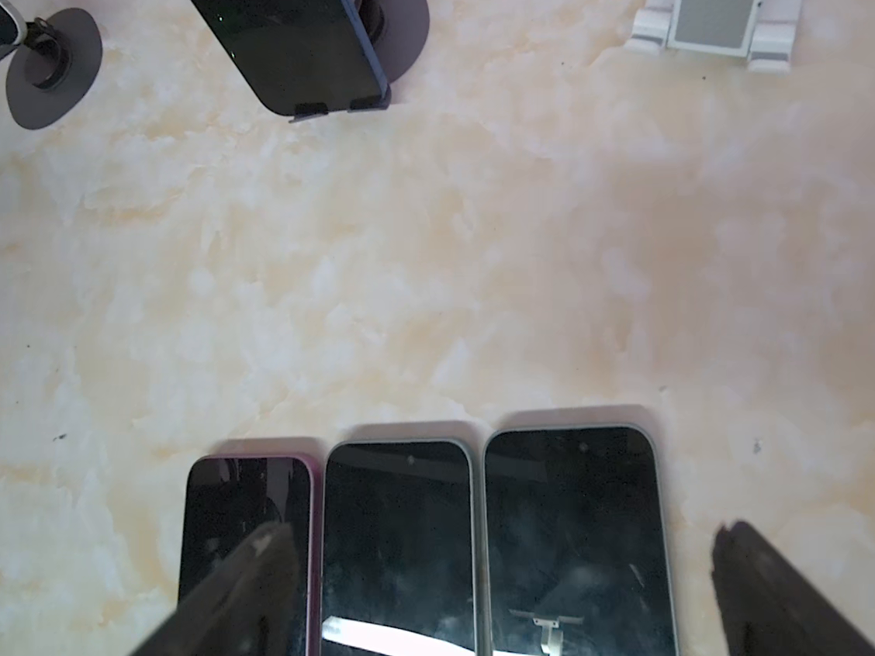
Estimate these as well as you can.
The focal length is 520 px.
**Question:** What translation of the gripper, in its own frame, lands the fingertips on the black stand near [56, 59]? A rough figure will do.
**Answer:** Left 0.30 m, up 0.04 m and forward 0.32 m.

